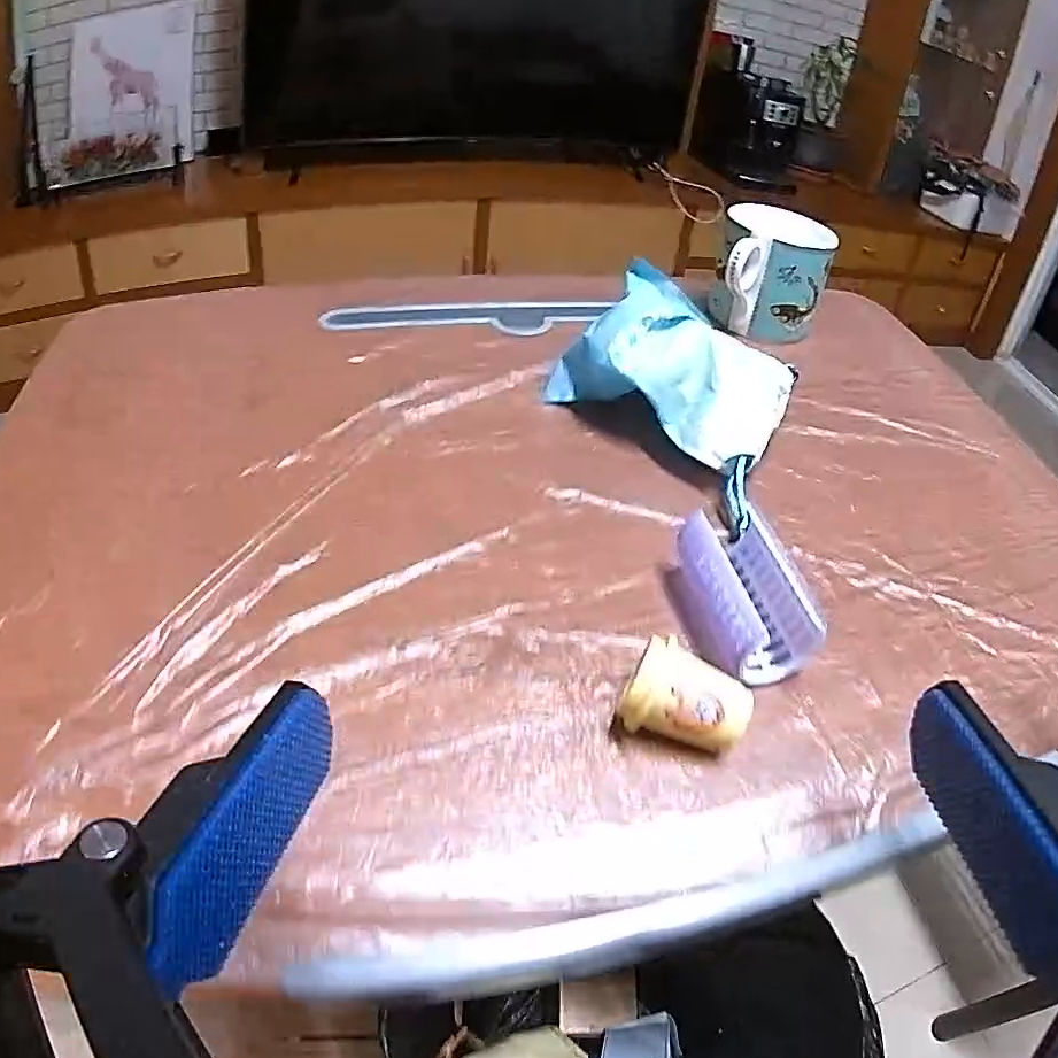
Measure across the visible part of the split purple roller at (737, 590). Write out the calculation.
Real span ≈ 7.6 cm
Endpoints: (696, 512), (783, 678)
Span in the image = √((783 − 696)² + (678 − 512)²) = 187 px
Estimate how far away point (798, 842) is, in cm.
22.2
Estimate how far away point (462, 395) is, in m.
0.385
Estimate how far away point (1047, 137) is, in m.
2.022
